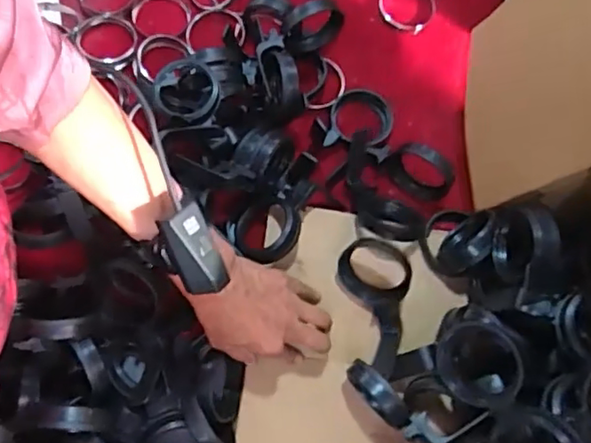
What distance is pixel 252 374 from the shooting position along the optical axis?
617 mm

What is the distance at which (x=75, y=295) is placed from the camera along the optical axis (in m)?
0.577

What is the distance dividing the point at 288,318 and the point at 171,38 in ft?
1.225

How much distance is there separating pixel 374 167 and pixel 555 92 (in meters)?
0.192

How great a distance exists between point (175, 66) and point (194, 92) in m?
0.037

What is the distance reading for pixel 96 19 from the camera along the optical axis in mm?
675

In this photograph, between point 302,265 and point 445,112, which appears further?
point 445,112

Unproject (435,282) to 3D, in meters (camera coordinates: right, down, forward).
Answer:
(0.138, 0.061, 0.641)

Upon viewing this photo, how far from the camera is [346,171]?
683mm

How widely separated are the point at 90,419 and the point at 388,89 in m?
0.502

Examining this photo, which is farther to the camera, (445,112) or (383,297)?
(445,112)

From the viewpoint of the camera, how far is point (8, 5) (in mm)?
282

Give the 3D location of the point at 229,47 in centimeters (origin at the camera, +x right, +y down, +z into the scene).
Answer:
(-7.7, -19.6, 64.4)

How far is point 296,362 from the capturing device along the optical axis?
627mm

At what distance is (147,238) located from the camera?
44.8 centimetres

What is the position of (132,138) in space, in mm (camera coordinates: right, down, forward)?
(-123, -62, 422)

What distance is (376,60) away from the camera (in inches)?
29.16

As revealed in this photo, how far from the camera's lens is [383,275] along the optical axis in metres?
0.640

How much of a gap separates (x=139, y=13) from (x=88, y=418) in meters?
0.478

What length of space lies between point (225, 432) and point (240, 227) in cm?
20.4
